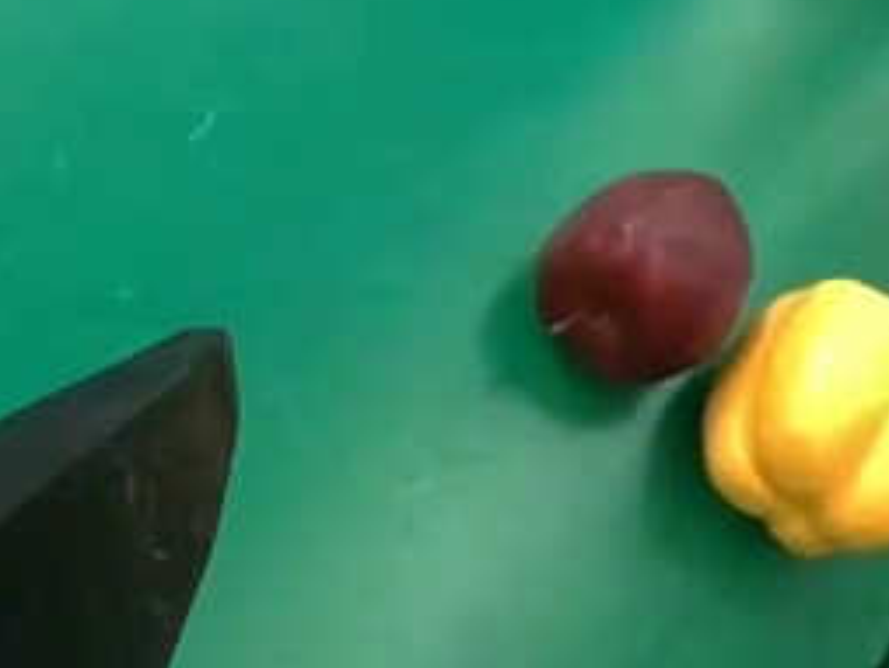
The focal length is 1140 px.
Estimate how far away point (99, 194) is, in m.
0.363
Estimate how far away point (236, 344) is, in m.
0.355
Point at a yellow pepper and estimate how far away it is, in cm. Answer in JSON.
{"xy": [838, 421], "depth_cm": 33.6}
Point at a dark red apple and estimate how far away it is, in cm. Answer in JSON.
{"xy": [649, 274], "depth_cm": 34.7}
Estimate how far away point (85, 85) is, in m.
0.380
